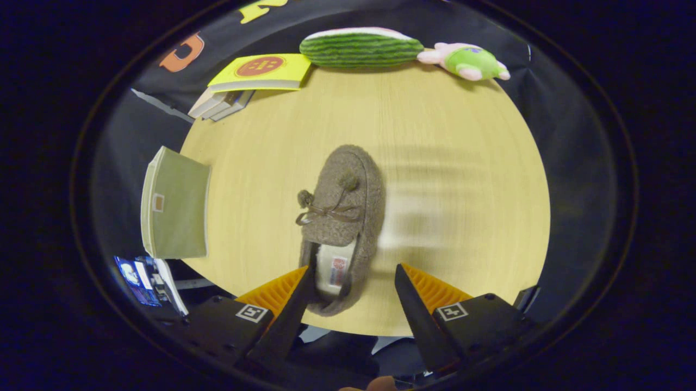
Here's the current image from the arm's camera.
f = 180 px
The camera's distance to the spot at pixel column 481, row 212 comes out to 21.5 cm.
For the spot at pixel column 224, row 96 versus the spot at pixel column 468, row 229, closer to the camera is the spot at pixel column 468, row 229.
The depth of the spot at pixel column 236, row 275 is 28.7 cm.
